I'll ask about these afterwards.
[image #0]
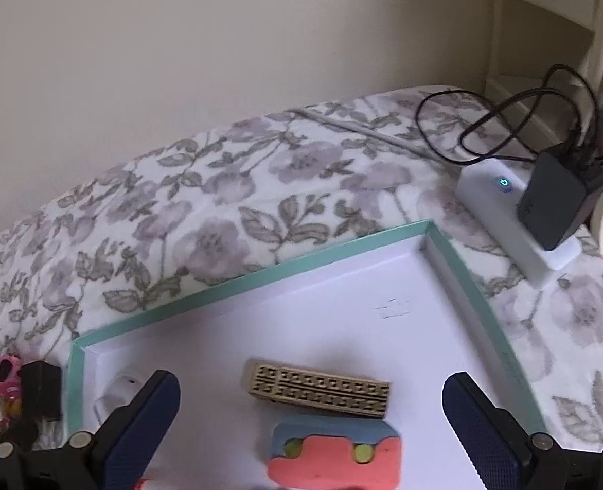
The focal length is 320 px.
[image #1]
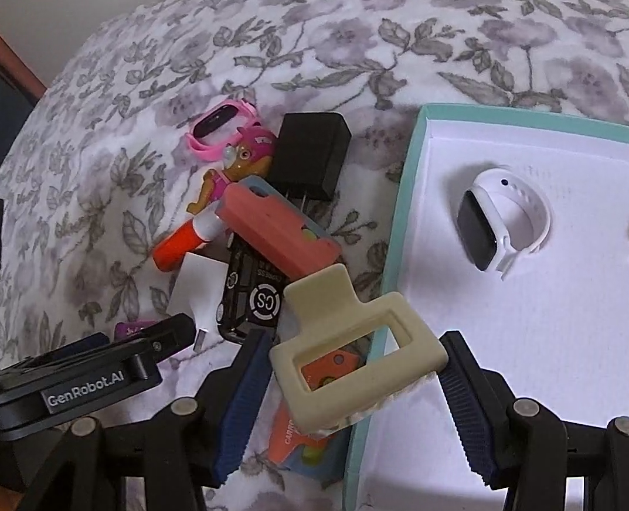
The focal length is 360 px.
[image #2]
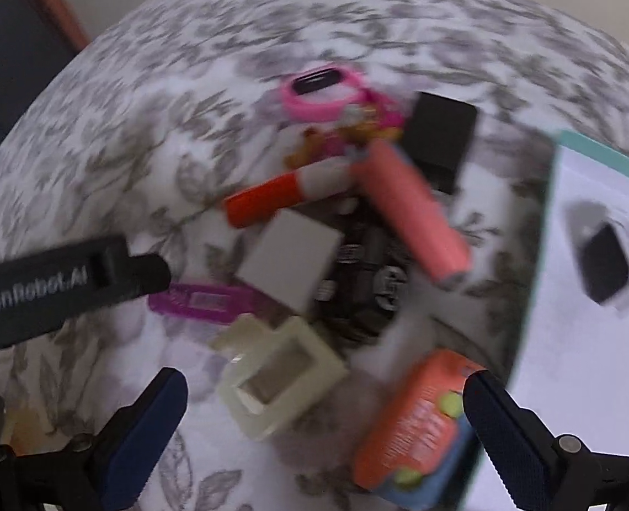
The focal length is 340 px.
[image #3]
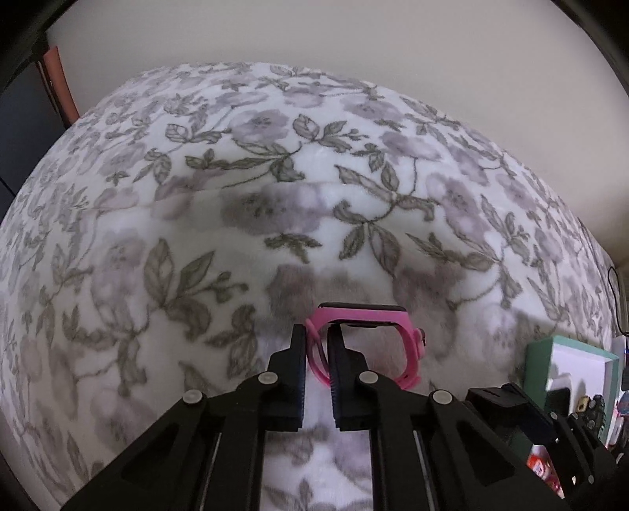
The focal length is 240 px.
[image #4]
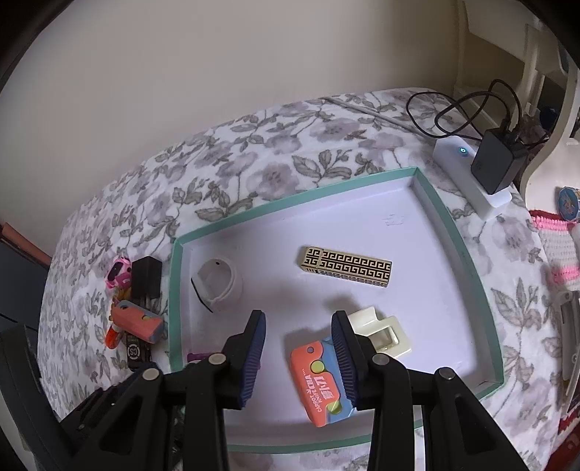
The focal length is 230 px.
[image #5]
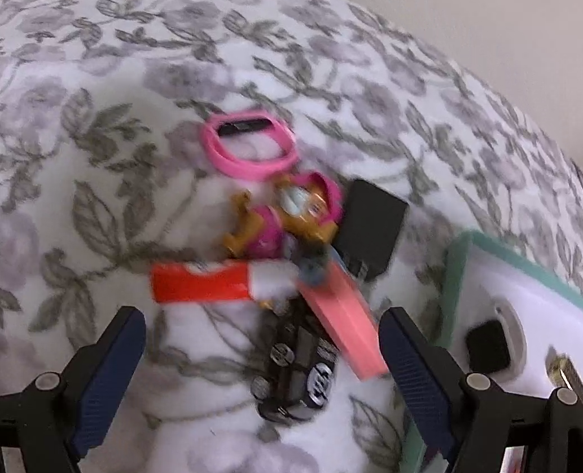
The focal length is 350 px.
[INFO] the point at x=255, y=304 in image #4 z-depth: 21.3 centimeters.
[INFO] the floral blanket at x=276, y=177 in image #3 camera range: 18.0 centimeters.
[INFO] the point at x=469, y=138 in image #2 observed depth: 16.5 centimeters.
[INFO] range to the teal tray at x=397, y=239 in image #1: 17.8 centimeters.
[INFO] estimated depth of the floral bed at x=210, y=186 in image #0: 31.9 centimeters.
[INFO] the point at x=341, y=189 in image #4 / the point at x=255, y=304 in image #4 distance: 14.6 centimeters.
